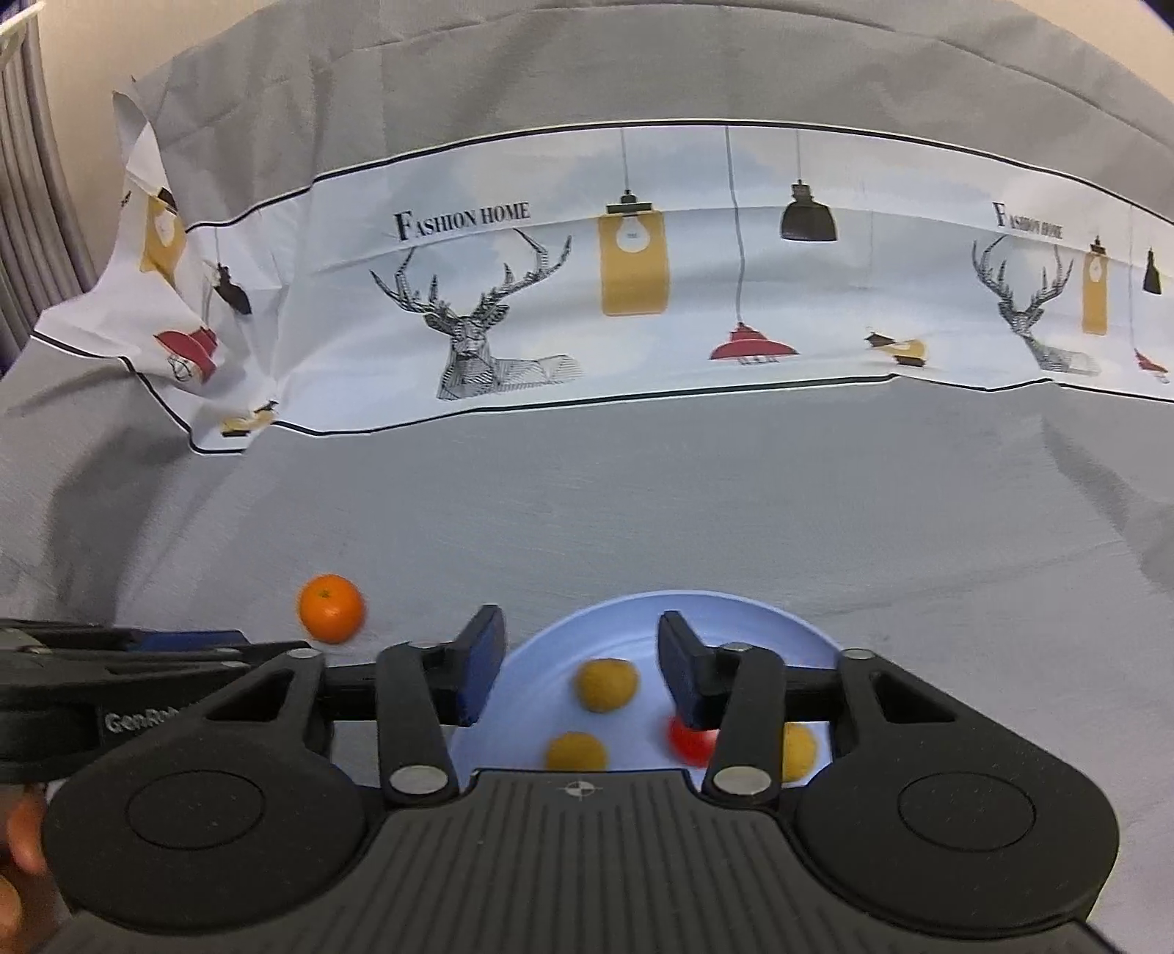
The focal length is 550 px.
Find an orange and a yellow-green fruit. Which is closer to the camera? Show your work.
Orange: pixel (332, 610), depth: about 27.6 cm
Yellow-green fruit: pixel (605, 684), depth: about 24.1 cm
Compare the depths: 24.1 < 27.6
Answer: yellow-green fruit
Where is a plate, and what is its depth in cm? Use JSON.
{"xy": [532, 707], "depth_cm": 24.9}
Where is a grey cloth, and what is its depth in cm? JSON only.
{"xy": [992, 541], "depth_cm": 28.9}
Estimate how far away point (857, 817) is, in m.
0.05
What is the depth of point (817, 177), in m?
0.43
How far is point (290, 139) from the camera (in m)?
0.40
